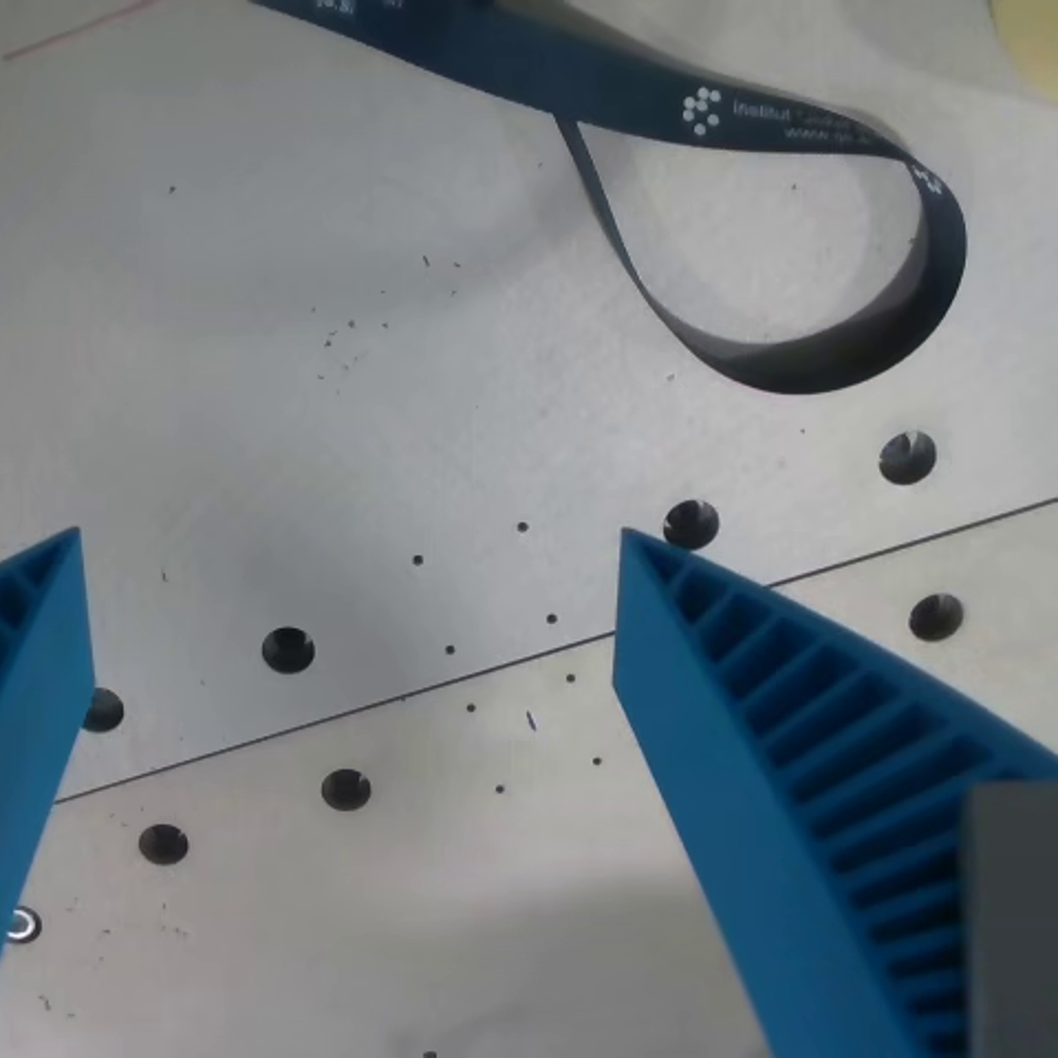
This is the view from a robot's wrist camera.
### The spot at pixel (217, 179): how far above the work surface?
0 millimetres

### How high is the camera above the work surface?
399 millimetres

